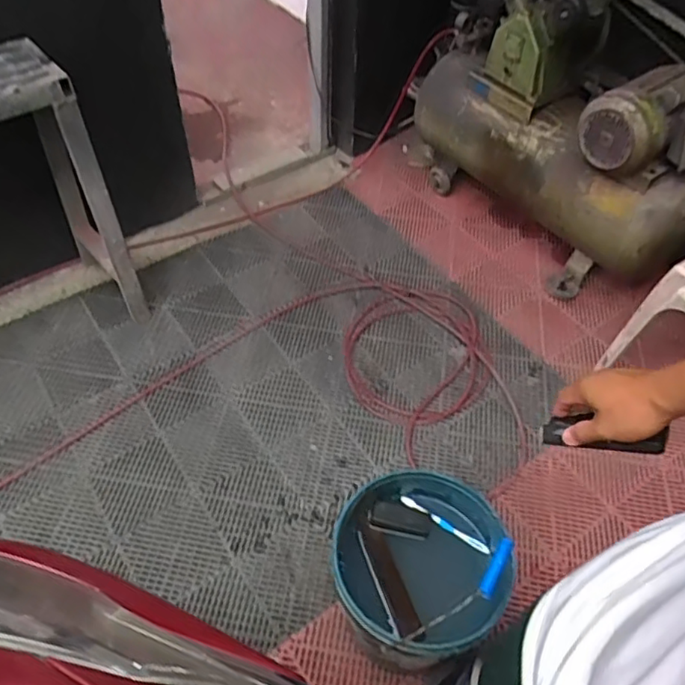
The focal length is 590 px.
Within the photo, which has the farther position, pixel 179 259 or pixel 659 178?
pixel 179 259

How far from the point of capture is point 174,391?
64.86 inches

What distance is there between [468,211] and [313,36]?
0.834m

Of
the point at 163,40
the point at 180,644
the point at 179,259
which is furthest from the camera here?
the point at 179,259

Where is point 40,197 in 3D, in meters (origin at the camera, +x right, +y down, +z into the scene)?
(-0.925, -0.443, 1.819)

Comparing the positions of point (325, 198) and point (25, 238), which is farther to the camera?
point (325, 198)

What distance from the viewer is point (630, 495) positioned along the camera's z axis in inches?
57.43

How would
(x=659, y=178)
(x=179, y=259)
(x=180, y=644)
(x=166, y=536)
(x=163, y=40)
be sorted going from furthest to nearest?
(x=179, y=259) > (x=163, y=40) > (x=659, y=178) > (x=166, y=536) > (x=180, y=644)

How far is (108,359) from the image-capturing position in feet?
5.614

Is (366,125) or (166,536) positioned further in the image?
(366,125)

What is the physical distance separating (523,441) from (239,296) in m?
0.957

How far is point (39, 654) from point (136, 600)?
186 millimetres

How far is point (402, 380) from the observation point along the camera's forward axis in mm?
1665

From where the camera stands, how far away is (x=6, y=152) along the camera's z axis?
1714 mm

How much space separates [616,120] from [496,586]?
116.7 cm

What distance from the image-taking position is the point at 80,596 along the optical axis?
652 millimetres

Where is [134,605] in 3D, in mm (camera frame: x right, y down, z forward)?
(-237, 301, 680)

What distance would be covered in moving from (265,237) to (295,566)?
117.8cm

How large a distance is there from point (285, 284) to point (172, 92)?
70.5cm

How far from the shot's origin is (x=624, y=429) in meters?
0.604

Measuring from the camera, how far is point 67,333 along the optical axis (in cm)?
177.9

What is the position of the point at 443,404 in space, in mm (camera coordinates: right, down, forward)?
(272, 169, 1609)

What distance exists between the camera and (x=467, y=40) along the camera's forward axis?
83.12 inches
